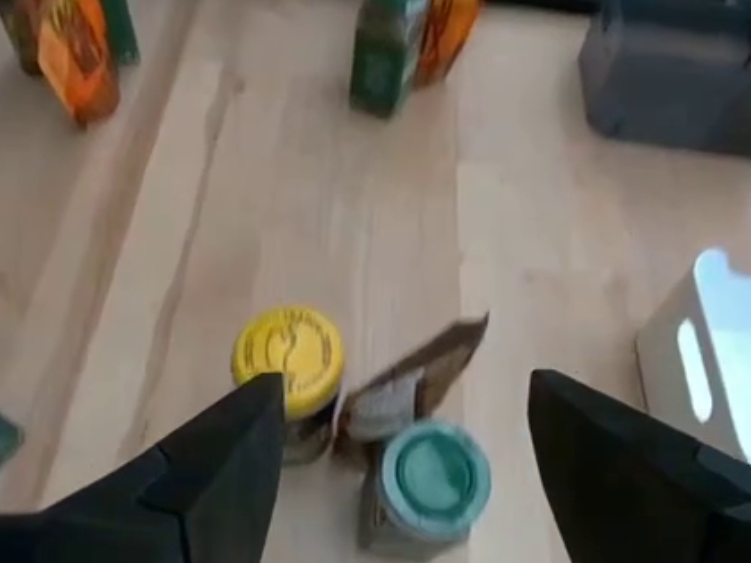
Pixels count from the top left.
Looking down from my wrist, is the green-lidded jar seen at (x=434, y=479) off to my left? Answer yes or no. no
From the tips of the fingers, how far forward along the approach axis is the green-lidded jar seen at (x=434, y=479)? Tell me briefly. About 0.09 m.
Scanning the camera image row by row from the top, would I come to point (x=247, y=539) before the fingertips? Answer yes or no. No.
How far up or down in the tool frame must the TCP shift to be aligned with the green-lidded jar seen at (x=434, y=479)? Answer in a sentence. The gripper should go 0.09 m down.
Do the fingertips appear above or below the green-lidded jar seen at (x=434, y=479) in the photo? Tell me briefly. In the photo, the fingertips are above the green-lidded jar seen at (x=434, y=479).
